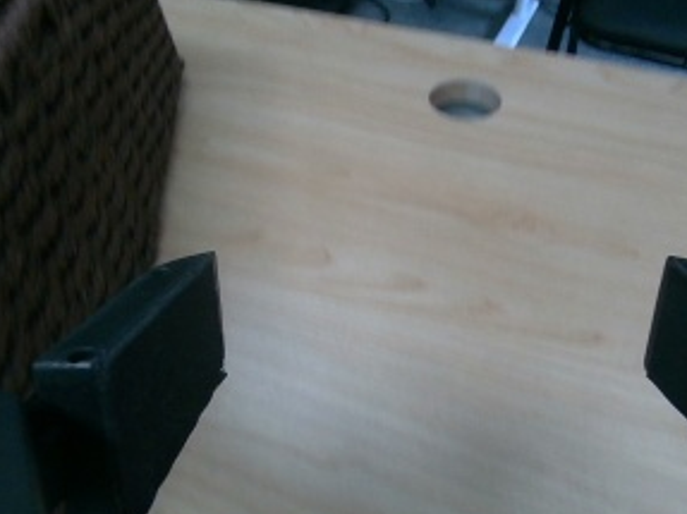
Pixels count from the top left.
depth at point x=487, y=352 = 22.5 centimetres
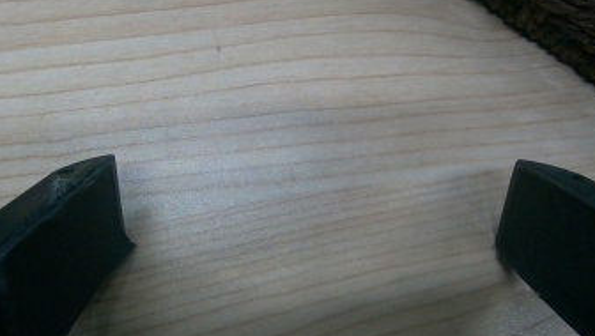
depth at point x=300, y=22 = 15.5 centimetres
